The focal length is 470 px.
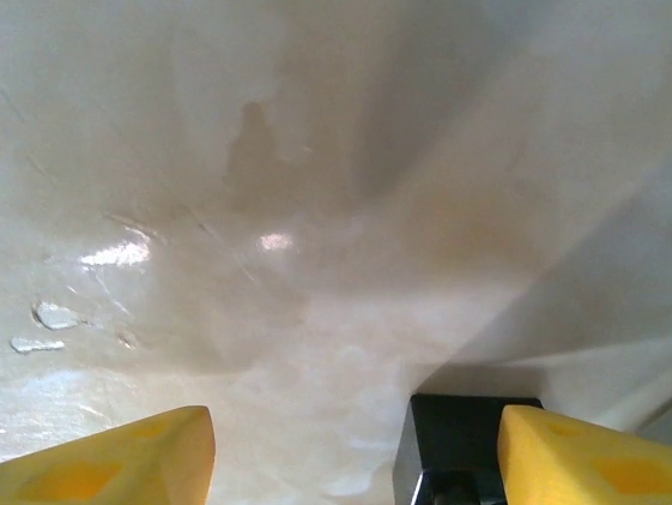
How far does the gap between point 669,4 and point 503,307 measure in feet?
0.189

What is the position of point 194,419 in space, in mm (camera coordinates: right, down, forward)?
(-25, 30, 84)

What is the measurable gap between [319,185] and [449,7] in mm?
34

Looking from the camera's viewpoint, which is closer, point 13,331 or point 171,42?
point 171,42

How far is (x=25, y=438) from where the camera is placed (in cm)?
11.5

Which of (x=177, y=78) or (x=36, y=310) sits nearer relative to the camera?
(x=177, y=78)

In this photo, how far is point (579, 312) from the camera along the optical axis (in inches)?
3.78

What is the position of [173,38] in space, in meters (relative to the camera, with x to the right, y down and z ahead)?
(-0.024, -0.032, 0.070)

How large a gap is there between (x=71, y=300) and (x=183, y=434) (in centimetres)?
3.7

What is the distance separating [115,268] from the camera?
3.57 inches

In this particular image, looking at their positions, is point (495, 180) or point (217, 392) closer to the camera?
point (495, 180)

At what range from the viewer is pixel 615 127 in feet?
0.250

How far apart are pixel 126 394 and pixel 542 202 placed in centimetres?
9.7

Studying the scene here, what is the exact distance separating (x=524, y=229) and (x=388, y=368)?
0.042m

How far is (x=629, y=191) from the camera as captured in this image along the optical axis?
82mm

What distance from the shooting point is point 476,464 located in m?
0.094

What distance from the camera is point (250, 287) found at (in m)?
0.093

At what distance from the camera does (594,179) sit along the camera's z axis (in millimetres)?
81

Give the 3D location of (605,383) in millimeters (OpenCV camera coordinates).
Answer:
(63, 30, 107)

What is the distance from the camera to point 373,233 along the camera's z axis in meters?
0.087
